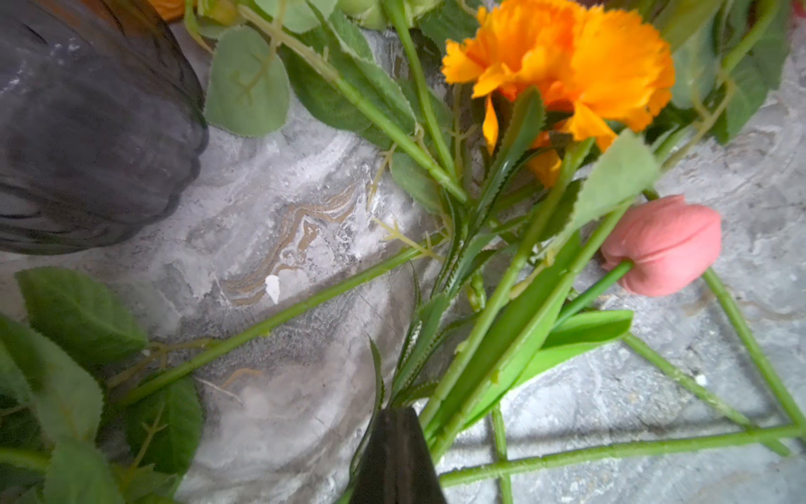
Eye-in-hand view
the orange bloom near x=594, y=58 relative to the jaws, all three axes please
Measure in inches.
Answer:
2.0 in right / 3.9 in up / 0.9 in forward
